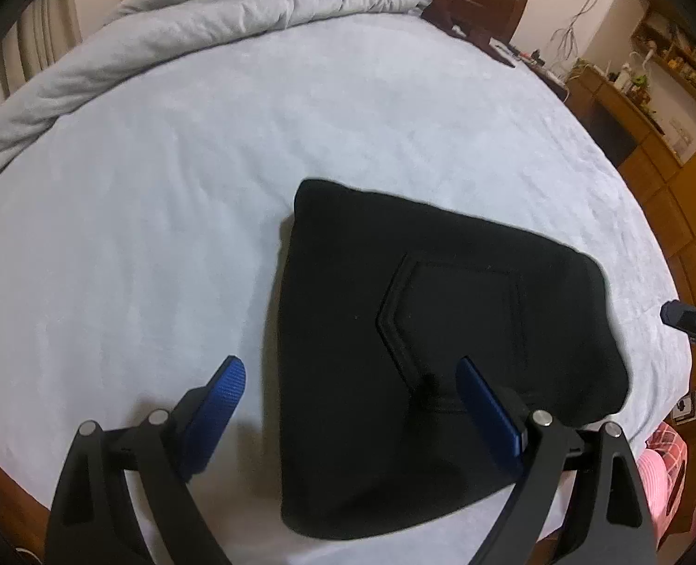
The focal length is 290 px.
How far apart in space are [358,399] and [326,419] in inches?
0.63

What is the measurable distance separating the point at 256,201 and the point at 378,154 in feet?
0.49

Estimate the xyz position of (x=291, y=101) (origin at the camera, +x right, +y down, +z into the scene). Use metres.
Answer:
(-0.075, -0.240, 0.323)

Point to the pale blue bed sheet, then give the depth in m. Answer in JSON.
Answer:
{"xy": [162, 211], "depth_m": 0.208}

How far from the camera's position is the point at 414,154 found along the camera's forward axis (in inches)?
12.39

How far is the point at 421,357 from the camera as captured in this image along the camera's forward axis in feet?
0.41

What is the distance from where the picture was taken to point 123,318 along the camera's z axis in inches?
6.30

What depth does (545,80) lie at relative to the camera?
115.7 cm

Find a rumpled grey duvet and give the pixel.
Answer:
(209,21)

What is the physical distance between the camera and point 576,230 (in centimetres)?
33.2

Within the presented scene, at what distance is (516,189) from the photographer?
13.19 inches

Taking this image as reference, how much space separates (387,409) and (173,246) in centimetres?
19.3

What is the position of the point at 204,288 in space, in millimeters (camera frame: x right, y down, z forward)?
(-102, 4, 188)

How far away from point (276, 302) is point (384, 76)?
467mm

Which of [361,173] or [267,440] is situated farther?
[361,173]

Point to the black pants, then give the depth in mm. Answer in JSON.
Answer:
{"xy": [442, 328], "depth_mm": 133}

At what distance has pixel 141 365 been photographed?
151mm

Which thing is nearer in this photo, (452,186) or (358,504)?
(358,504)

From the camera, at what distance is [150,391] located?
146mm

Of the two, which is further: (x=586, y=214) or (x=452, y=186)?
(x=586, y=214)
